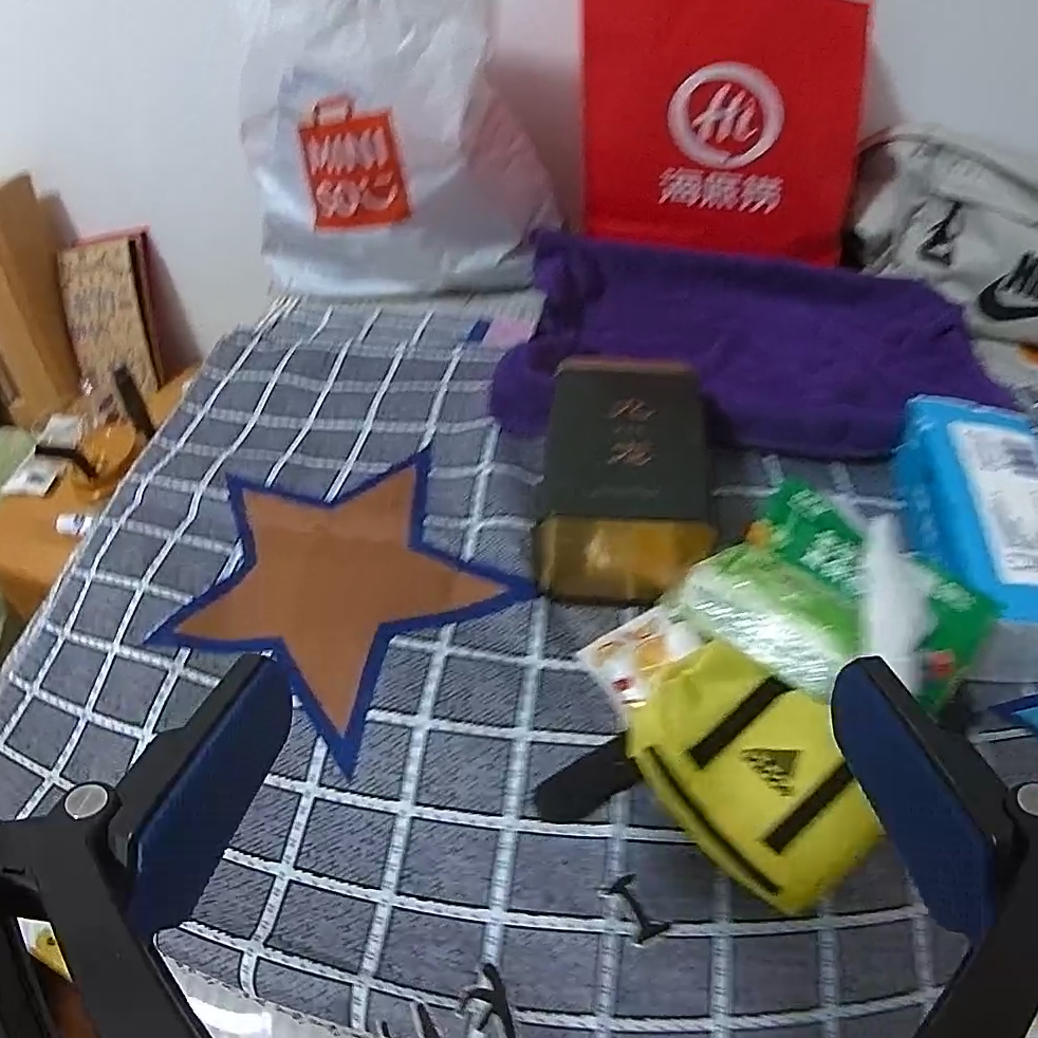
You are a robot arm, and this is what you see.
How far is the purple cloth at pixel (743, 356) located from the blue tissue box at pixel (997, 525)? Roughly 0.235 metres in a straight line.
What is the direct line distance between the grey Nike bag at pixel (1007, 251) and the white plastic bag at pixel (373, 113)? It comes to 0.528 metres.
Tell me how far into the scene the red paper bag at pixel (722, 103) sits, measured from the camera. About 0.433 metres from the camera.
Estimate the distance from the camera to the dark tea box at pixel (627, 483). Around 0.281 metres.
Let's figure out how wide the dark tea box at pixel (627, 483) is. About 0.076 metres, judging by the image.
